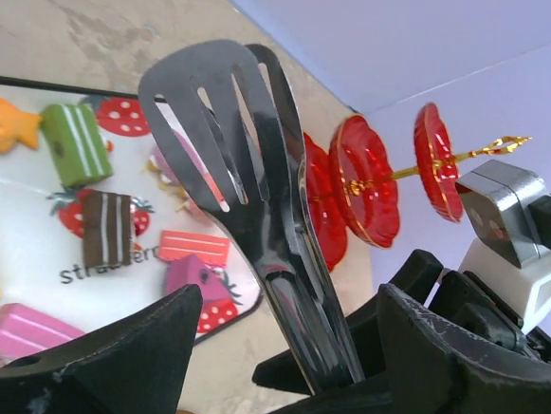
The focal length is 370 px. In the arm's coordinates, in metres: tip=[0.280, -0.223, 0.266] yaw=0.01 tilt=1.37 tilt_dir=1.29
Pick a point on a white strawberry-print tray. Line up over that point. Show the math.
White strawberry-print tray: pixel (45, 276)
Where the gripper would land: (287, 292)
Error right in the image ≈ -0.002 m
Error up in the image ≈ 0.044 m
Image right, in the arm's axes = (cos(yaw), sin(yaw)) = (cos(0.01), sin(0.01)) = (1.000, 0.010)
Image up, in the arm's axes = (-sin(yaw), cos(yaw)) = (-0.010, 1.000)
Move = error right · image right + error up · image up = -0.002 · (1.000, 0.010) + 0.044 · (-0.010, 1.000) = (-0.002, 0.044) m
Target = tip + move = (0.280, -0.223) + (-0.002, 0.044) = (0.278, -0.179) m
Distance to move = √((-0.002)² + 0.044²) = 0.044 m
Lined up before the move (within 0.02 m)? 0.044 ≥ 0.02, so no
